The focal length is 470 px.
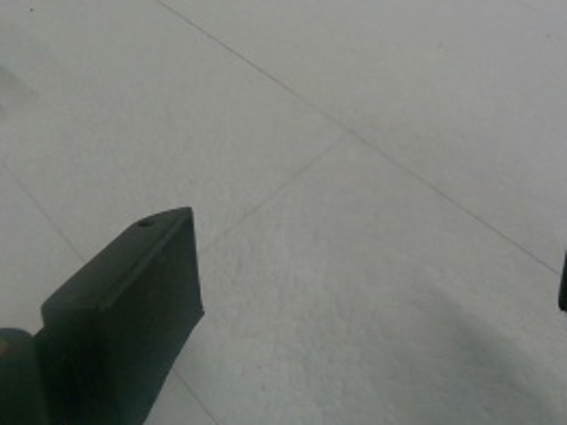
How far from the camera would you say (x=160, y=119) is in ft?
0.588

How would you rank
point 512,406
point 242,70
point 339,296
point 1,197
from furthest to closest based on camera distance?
point 242,70
point 1,197
point 339,296
point 512,406

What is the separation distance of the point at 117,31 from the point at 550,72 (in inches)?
7.21

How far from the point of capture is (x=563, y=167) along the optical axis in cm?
15.1

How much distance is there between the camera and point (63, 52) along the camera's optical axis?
0.206 metres

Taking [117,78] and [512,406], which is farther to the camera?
[117,78]

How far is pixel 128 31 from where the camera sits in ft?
0.690

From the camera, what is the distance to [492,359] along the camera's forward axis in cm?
12.0

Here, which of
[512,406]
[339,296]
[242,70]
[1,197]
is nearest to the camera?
[512,406]

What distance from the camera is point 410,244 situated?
141 mm

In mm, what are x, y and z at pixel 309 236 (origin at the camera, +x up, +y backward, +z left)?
(-7, -146, -8)

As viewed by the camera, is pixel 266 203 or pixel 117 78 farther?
pixel 117 78

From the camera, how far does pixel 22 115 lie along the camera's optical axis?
0.611ft

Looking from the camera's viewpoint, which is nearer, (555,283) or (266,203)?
(555,283)

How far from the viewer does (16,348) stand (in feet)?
0.214

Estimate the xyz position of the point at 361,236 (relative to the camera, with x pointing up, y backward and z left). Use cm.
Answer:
(-0.7, -14.4, -2.4)

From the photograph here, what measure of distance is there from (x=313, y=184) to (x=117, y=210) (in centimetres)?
6.4

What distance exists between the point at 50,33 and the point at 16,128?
0.056m

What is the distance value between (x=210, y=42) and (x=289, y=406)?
15.0 cm

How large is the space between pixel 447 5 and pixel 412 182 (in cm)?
10.3

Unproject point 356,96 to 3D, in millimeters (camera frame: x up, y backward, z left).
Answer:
(45, -177, -28)

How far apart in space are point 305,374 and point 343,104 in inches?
3.92

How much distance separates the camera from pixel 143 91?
188mm
